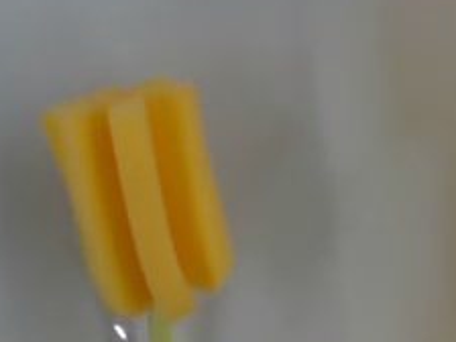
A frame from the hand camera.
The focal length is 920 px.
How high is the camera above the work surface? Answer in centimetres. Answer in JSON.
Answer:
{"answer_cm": 32.8}
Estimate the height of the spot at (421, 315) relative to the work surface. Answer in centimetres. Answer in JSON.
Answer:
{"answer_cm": 0.0}
